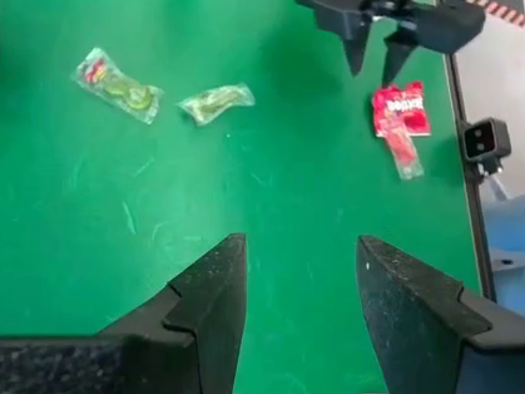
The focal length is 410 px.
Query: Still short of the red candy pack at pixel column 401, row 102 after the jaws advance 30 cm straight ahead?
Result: yep
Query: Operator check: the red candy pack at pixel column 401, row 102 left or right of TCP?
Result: right
